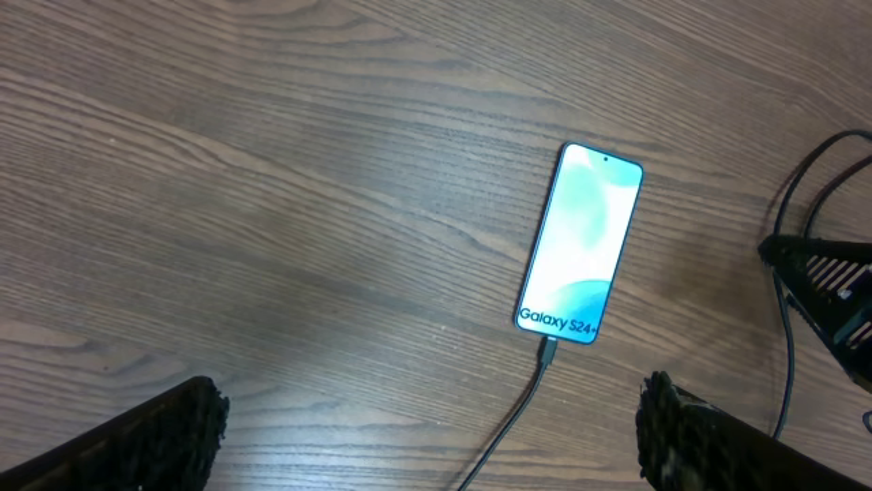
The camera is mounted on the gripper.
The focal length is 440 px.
What length does the phone have? Roughly is fine. Don't use digits. -> One hundred fifty-seven millimetres.
